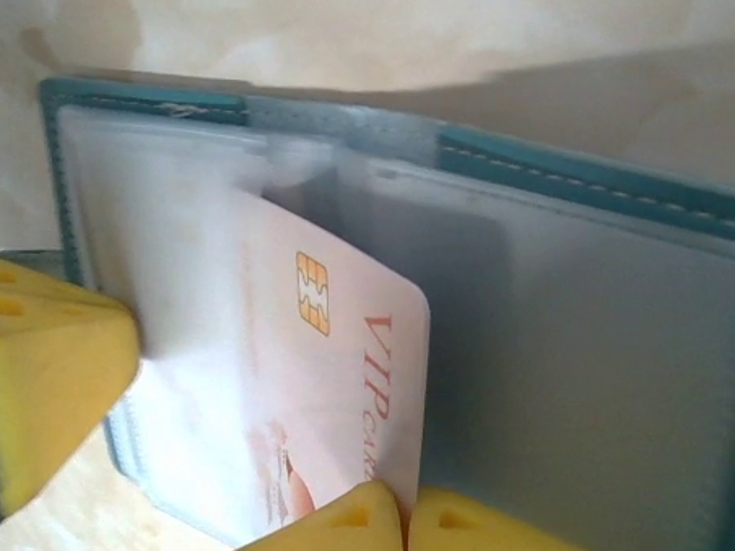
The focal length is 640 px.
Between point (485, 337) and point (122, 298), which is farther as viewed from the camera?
point (122, 298)

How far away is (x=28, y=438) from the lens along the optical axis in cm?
11.2

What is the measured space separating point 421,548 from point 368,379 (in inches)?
1.14

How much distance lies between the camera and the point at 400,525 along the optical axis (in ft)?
0.262

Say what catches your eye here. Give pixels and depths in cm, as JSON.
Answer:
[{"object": "pink VIP card", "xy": [324, 355], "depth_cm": 10.4}]

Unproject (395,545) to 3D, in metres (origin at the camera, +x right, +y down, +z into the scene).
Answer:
(0.003, 0.031, 0.073)

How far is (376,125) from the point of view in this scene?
9.8cm

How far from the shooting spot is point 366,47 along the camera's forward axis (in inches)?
3.84

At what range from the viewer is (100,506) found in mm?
201

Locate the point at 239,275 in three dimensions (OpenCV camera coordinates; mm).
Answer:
(-23, 0, 116)

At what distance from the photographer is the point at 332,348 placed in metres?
0.102

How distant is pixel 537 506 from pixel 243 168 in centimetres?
7.5

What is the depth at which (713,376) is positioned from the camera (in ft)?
0.269

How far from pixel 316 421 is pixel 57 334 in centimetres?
4.8

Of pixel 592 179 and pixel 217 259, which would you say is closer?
pixel 592 179

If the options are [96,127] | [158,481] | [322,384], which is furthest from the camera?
[158,481]

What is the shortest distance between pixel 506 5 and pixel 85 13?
8.9cm

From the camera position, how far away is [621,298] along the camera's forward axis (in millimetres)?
85
